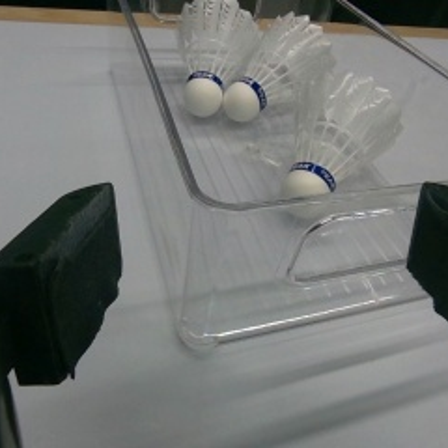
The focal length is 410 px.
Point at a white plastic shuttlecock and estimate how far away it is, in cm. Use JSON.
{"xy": [290, 60], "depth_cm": 26.9}
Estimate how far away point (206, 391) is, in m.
0.148
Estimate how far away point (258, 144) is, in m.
0.269
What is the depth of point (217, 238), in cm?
11.2
